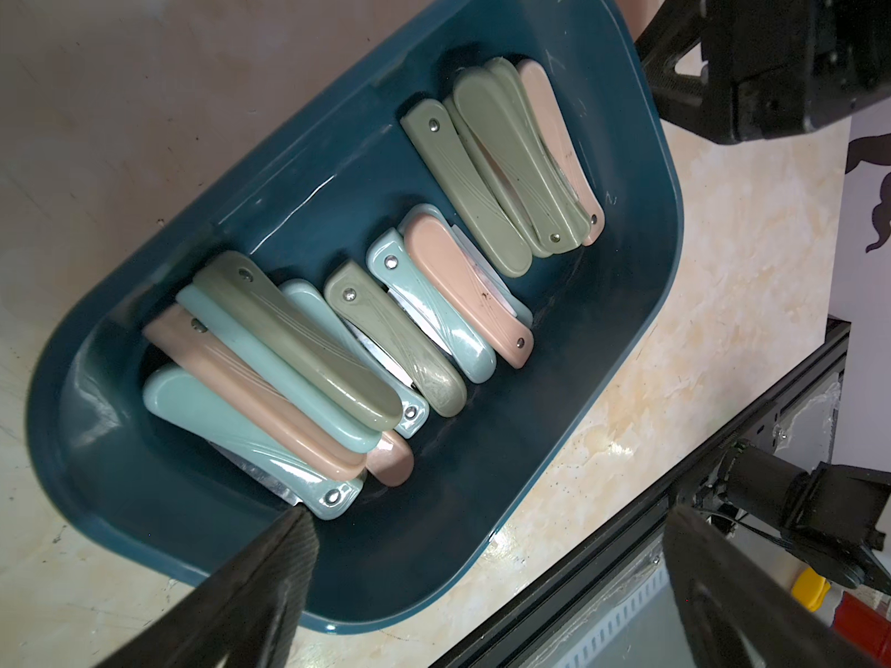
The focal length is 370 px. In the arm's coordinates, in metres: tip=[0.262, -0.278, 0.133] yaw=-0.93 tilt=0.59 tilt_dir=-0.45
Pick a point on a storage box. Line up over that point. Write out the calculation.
Storage box: at (120, 491)
Going straight down, the gripper lands at: (382, 407)
Offset right in the picture ≈ -0.085 m
Offset up in the picture ≈ 0.001 m
Picture right, in the arm's axes = (cos(yaw), sin(yaw)) = (cos(-0.93), sin(-0.93)) = (0.598, -0.802)
Picture up, in the arm's axes = (-sin(yaw), cos(yaw)) = (0.802, 0.598)
Move = offset right × picture right + offset up × picture up = -0.085 × (0.598, -0.802) + 0.001 × (0.802, 0.598) = (-0.050, 0.069) m
Goal = tip + move = (0.262, -0.278) + (-0.050, 0.069) = (0.212, -0.209) m
Length of the move = √((-0.050)² + 0.069²) = 0.085 m
Already lined up (within 0.02 m)? 0.085 ≥ 0.02, so no
